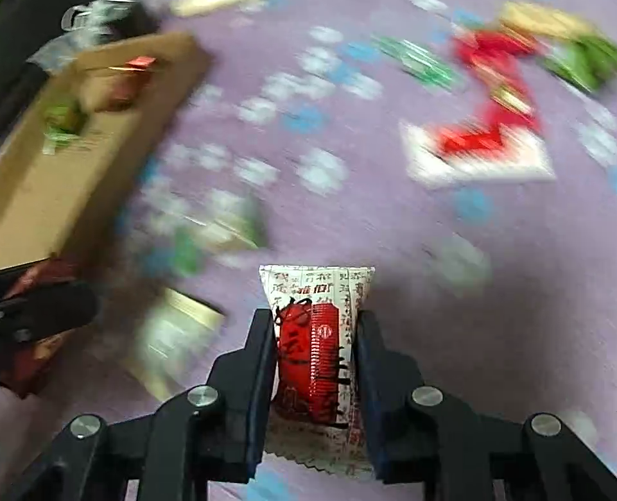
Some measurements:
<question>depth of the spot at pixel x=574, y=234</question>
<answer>15.8 centimetres.</answer>
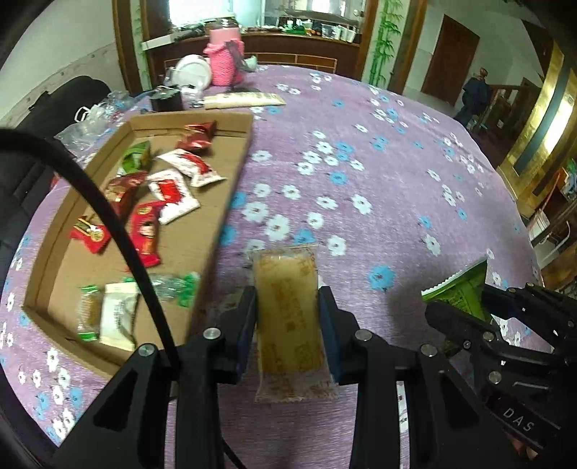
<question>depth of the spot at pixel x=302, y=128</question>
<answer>30.8 centimetres.</answer>
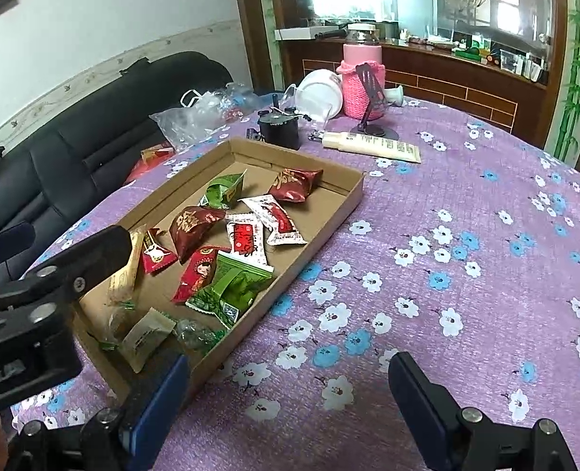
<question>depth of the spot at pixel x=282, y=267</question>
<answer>26.7 centimetres.</answer>
